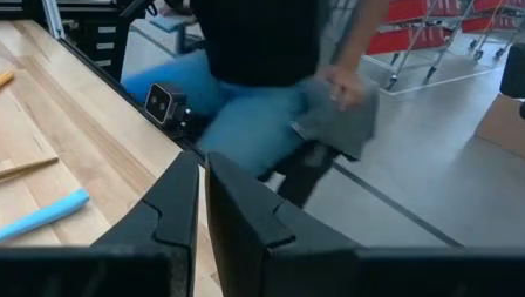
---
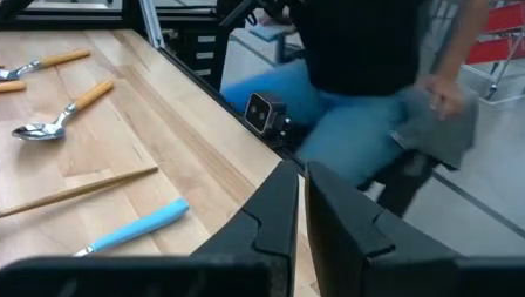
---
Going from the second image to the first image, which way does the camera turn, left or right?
right
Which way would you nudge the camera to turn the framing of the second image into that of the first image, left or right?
right
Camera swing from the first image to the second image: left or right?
left
